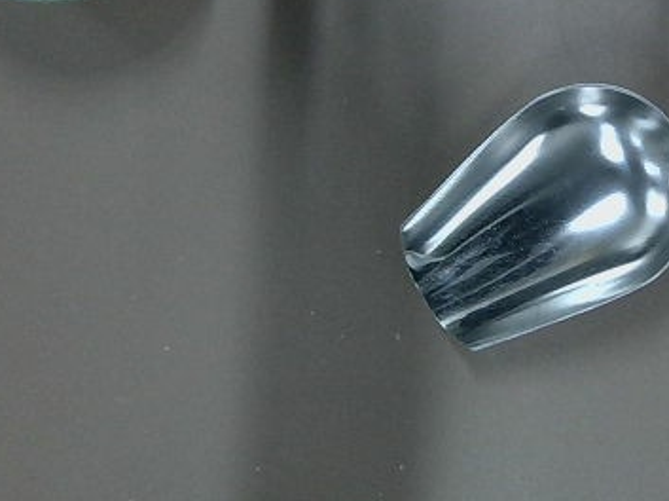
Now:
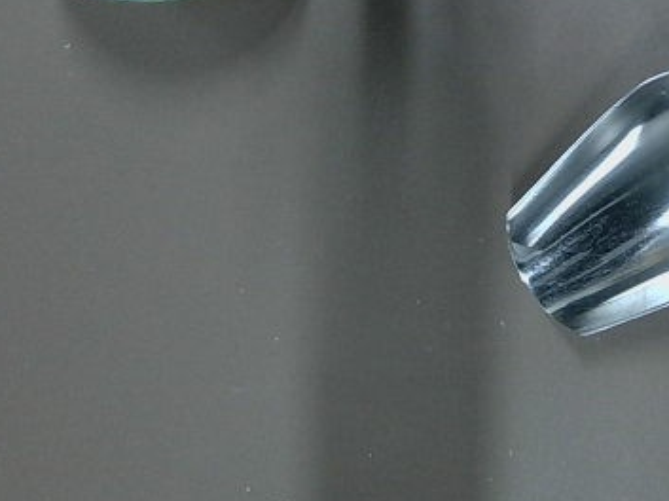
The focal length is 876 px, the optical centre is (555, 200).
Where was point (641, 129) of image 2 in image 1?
[539, 143]
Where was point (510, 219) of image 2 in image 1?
[405, 230]
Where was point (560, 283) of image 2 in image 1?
[455, 296]
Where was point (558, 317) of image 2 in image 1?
[452, 330]
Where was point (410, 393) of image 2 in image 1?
[301, 405]
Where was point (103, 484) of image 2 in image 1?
out of view
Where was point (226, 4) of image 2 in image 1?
[127, 6]
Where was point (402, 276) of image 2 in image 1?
[297, 285]
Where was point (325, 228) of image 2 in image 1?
[220, 235]
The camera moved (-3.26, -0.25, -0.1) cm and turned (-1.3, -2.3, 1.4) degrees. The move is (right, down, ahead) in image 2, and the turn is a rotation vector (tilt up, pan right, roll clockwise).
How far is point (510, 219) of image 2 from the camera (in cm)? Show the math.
Same point in image 1: (405, 230)
Lens distortion: small
Corrected for the turn = (405, 230) rotated by (1.3, 2.3, -1.4) degrees = (442, 213)
Shift in x = 442 - 510 = -68 px
Pixels from centre = 442 - 555 = -113 px
Depth = (focal length × move right - pixels from centre × move ahead) / shift = (876 × (-3.26) - (-113) × (-0.1)) / (-68) = (-2855.76 - 11.3) / (-68) = -2867.06 / (-68) = 42.2 cm
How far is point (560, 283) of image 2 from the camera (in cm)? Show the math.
Same point in image 1: (455, 296)
Lens distortion: small
Corrected for the turn = (455, 296) rotated by (1.3, 2.3, -1.4) degrees = (493, 278)
Shift in x = 493 - 560 = -67 px
Pixels from centre = 493 - 555 = -62 px
Depth = (focal length × move right - pixels from centre × move ahead) / shift = (876 × (-3.26) - (-62) × (-0.1)) / (-67) = (-2855.76 - 6.2) / (-67) = -2861.96 / (-67) = 42.7 cm
